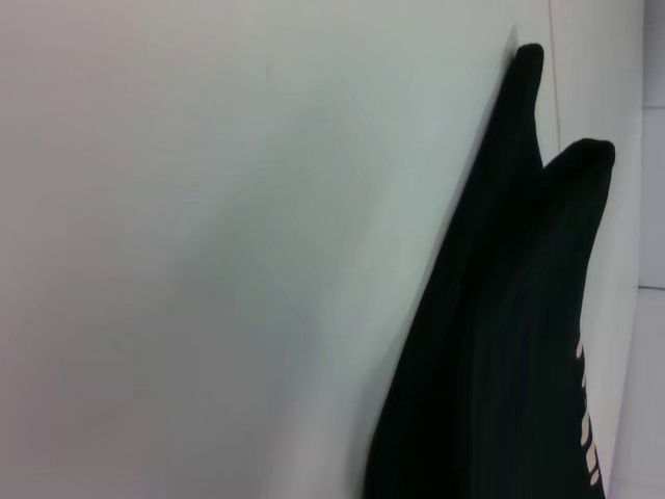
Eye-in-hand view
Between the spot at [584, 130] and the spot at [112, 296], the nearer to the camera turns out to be the spot at [112, 296].
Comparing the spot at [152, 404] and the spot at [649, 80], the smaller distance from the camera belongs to the spot at [152, 404].
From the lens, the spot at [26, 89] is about 3.2 in away.
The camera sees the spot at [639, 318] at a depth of 45.8 in.
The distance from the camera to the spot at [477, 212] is 9.4 in.
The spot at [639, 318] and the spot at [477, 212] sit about 42.0 in from each other.
